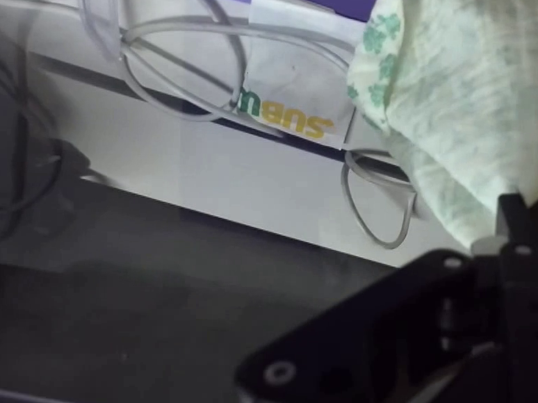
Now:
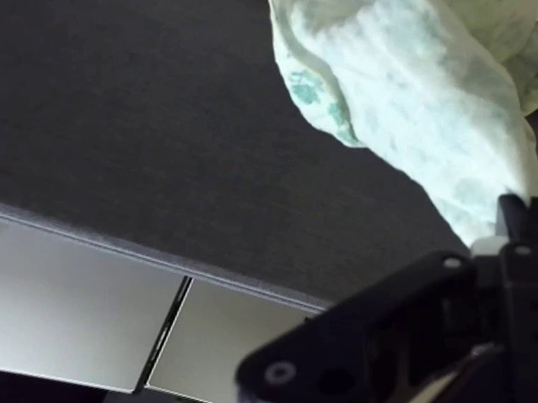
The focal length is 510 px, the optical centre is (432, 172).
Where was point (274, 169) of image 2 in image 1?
out of view
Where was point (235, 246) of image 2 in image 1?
out of view
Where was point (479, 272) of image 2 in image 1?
on the gripper
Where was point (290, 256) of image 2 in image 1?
out of view
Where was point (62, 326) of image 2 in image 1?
out of view
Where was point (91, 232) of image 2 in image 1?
out of view
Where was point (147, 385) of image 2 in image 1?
out of view
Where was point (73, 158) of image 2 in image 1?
out of view
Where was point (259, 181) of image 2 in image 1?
out of view
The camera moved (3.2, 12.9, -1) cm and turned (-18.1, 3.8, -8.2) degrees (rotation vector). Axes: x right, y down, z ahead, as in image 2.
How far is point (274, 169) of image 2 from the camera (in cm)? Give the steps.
Same point in image 1: out of view, so can't triangulate
Depth ~ 60.1 cm
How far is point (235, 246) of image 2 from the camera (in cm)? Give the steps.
Same point in image 1: out of view, so can't triangulate
Depth ~ 54.2 cm
